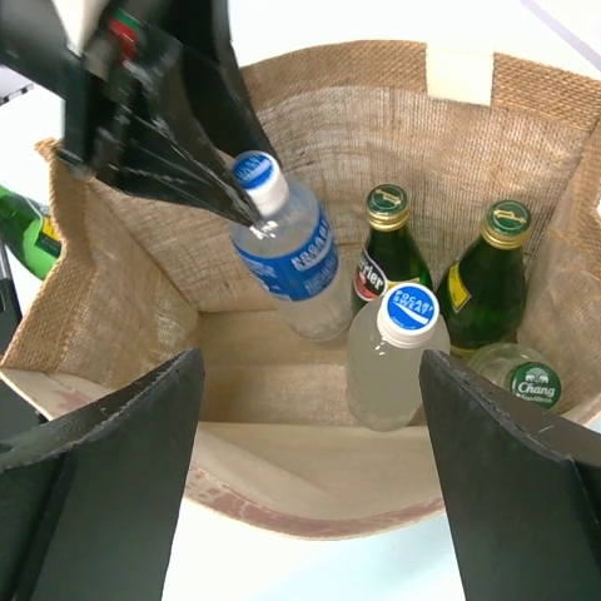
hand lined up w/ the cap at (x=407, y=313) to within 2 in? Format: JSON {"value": false}
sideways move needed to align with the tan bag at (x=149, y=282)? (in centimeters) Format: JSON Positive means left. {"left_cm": 12.9}
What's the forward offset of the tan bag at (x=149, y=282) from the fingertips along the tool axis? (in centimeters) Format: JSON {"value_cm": 17.5}
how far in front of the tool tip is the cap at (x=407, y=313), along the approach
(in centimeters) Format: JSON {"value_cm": 7.5}
